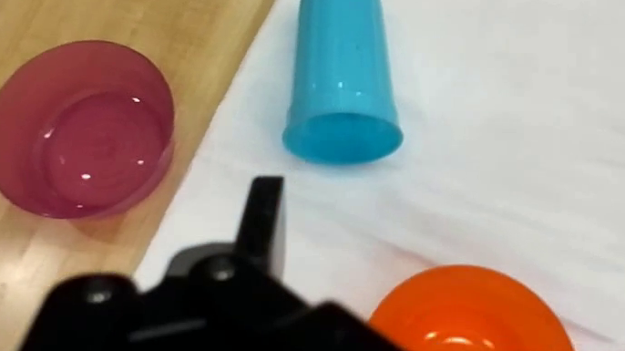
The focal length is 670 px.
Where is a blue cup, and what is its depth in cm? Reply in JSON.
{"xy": [344, 60], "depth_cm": 41.7}
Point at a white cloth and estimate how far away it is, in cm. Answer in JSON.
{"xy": [550, 15], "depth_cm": 49.9}
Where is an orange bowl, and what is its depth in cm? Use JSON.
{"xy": [473, 307], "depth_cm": 38.8}
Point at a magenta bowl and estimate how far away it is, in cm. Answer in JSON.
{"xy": [81, 134], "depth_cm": 48.3}
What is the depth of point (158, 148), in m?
0.474
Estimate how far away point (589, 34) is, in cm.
49.3
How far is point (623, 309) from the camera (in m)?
0.417
